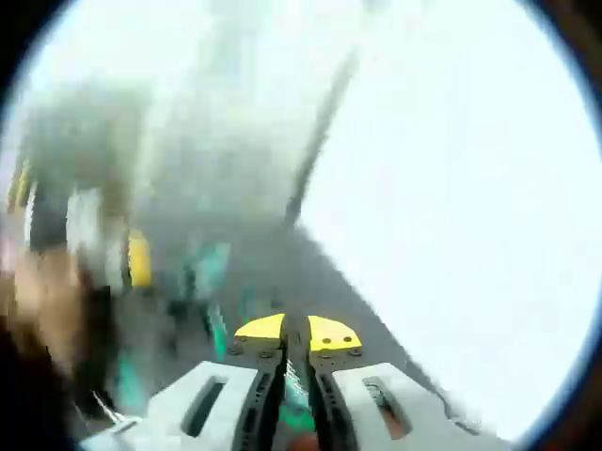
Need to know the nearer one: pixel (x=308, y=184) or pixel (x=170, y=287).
Pixel (x=170, y=287).
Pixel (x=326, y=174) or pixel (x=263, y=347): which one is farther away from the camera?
Pixel (x=326, y=174).
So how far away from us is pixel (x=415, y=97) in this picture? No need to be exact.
37 cm.
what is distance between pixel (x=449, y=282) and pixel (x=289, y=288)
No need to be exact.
38 cm.
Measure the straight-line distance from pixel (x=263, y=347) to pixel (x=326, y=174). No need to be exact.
71 cm.
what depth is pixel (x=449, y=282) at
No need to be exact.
30 cm.
